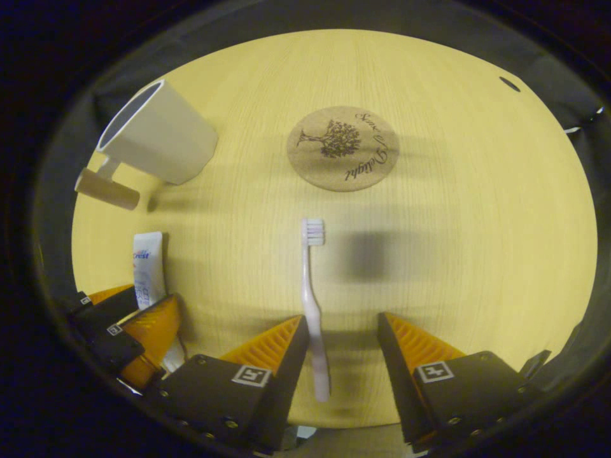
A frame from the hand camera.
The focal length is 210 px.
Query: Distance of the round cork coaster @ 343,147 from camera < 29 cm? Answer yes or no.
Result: Yes.
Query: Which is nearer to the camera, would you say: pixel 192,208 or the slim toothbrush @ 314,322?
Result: The slim toothbrush @ 314,322.
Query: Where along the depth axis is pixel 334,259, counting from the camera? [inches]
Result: 6.1 in.
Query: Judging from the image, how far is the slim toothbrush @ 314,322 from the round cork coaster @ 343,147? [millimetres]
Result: 167 mm.
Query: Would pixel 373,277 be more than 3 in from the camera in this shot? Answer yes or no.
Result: Yes.
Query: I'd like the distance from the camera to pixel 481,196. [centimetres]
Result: 13.6 cm.
